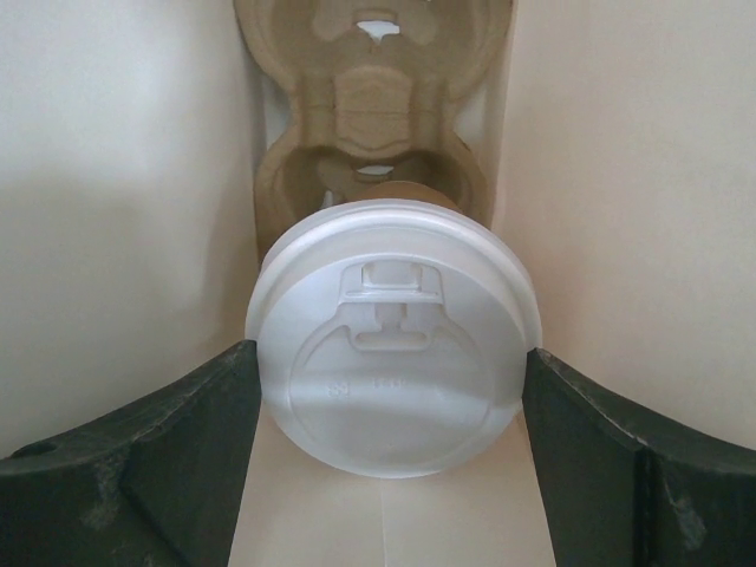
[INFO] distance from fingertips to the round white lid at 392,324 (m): 0.021
